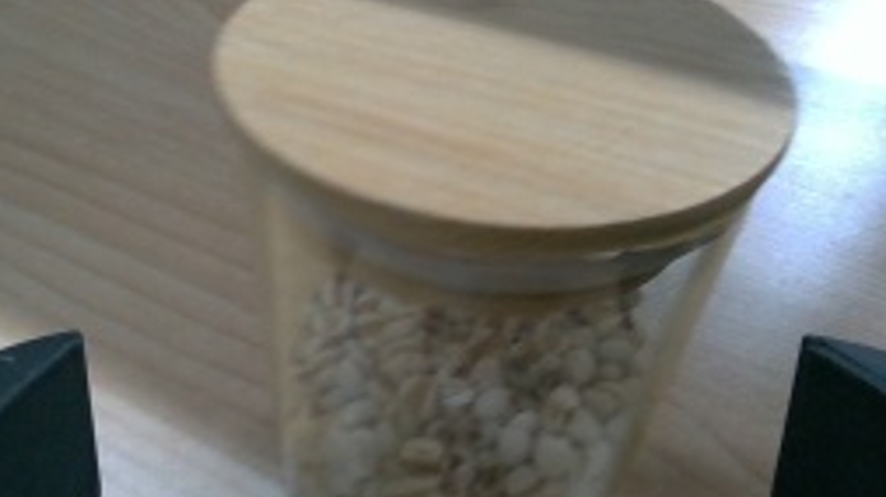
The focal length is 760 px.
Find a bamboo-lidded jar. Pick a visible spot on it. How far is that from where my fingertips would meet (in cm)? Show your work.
Where the fingertips would meet: at (425, 379), depth ≈ 11.2 cm
Bamboo-lidded jar: at (513, 113), depth ≈ 8.3 cm
Ahead = object depth - fingertip depth = 8.3 - 11.2 = -2.9 cm
Right of the fingertips ≈ 0.7 cm
Down from the fingertips ≈ -3.1 cm
Total distance = √(ahead² + right² + down²) = √((-2.9)² + 0.7² + (-3.1)²) = 4.3 cm
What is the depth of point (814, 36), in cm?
27.7
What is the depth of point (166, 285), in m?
0.183
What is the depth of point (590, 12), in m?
0.100
